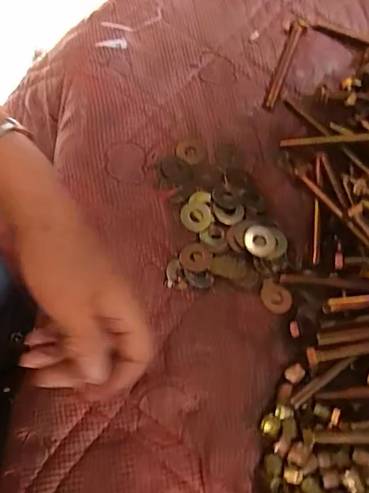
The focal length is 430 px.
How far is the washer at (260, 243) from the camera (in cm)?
33.4
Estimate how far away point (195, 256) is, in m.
0.330
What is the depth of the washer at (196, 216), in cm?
34.1
